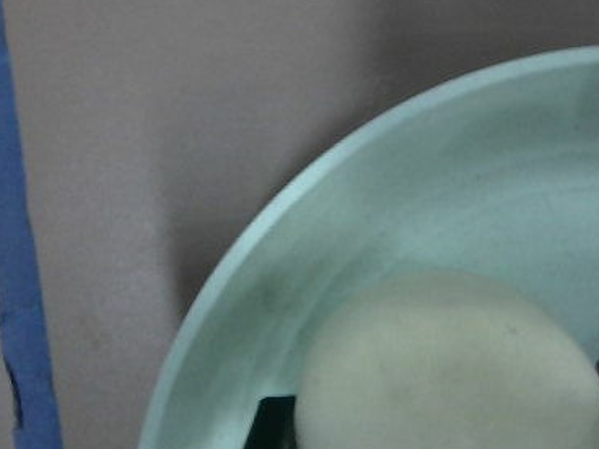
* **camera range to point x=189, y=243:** 0.173 m
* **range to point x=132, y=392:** 0.179 m
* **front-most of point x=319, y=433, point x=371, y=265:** point x=319, y=433
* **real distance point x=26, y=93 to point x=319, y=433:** 0.096 m
